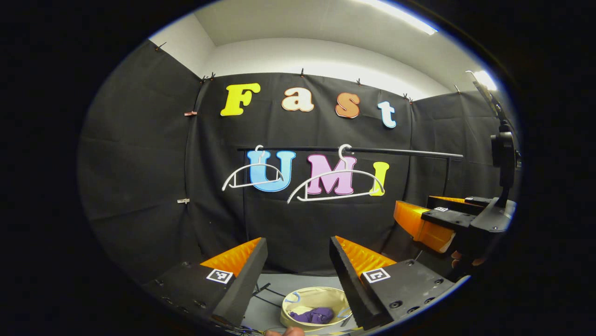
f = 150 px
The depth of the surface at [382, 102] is 1.020 m.
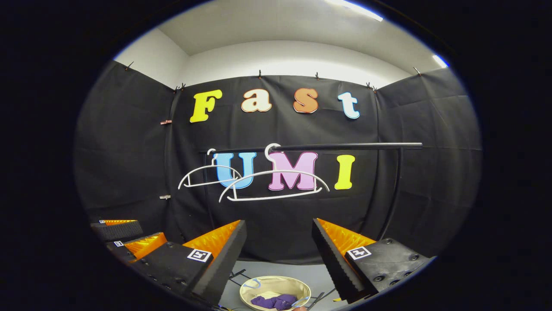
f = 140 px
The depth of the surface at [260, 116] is 0.984 m.
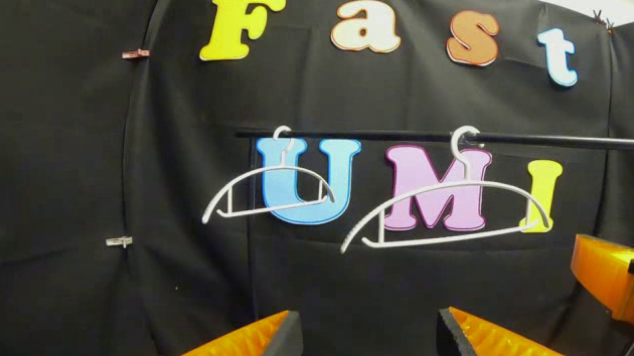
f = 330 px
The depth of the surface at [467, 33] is 0.957 m.
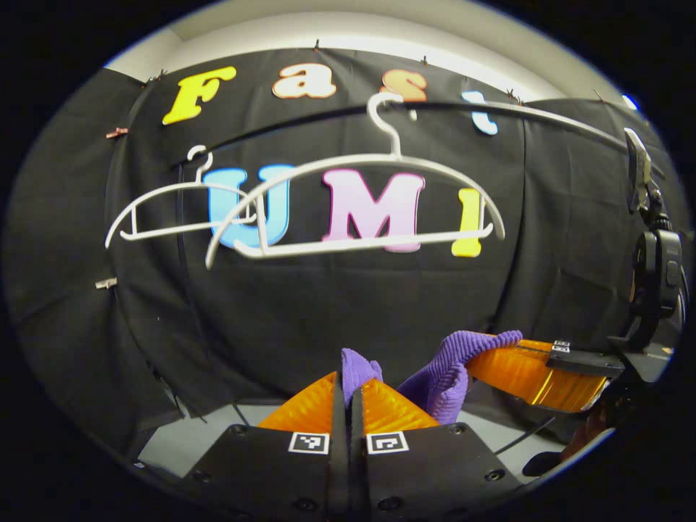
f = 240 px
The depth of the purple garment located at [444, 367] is 0.170 m.
